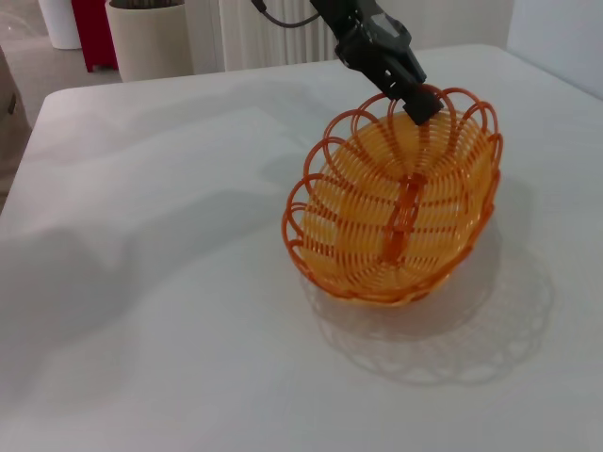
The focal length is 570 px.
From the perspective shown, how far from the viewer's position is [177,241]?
40.5 centimetres

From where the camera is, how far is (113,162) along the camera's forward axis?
20.37 inches

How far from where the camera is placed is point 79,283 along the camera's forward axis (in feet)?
1.209

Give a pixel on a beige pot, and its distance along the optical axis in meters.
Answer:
(152, 32), 1.878 meters

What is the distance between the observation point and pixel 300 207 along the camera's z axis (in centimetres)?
42.7

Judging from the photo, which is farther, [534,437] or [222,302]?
[222,302]

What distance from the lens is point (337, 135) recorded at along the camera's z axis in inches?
21.66

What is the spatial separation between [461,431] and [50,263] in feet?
0.929

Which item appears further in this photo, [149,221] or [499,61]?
[499,61]

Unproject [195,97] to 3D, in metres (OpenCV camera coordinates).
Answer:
(-0.128, -0.148, 0.654)

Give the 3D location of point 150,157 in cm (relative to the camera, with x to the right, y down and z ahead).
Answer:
(-14.3, -6.3, 52.3)

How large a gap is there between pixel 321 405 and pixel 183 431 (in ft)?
0.218

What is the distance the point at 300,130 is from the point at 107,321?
0.295 meters

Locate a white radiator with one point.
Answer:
(274, 32)

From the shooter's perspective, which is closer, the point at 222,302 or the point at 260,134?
the point at 222,302

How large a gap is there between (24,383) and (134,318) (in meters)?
0.065

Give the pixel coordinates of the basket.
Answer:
[400, 208]

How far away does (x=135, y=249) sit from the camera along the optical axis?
399mm

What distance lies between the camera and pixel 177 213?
438 millimetres

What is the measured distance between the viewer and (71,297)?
0.358 metres
